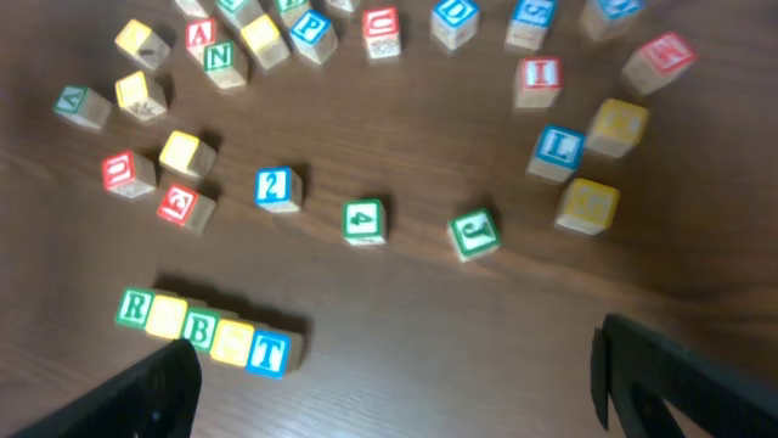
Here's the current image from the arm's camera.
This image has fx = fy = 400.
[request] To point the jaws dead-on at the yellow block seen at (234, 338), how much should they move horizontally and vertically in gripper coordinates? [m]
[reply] left by 0.116 meters, down by 0.137 meters
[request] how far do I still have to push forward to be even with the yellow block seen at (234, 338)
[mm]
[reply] 161 millimeters
